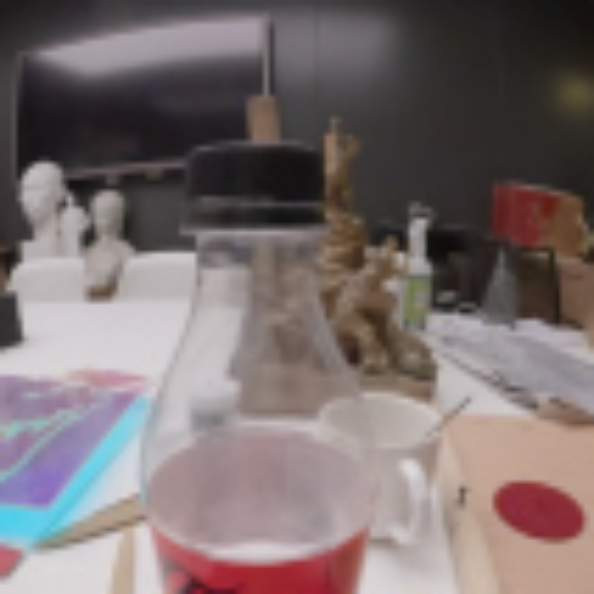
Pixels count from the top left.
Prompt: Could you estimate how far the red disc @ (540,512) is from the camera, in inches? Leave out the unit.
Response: 13.9

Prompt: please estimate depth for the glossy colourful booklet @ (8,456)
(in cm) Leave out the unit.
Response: 35.5

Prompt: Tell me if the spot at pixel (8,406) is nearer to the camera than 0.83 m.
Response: Yes.

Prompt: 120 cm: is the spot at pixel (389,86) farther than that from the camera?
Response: Yes.

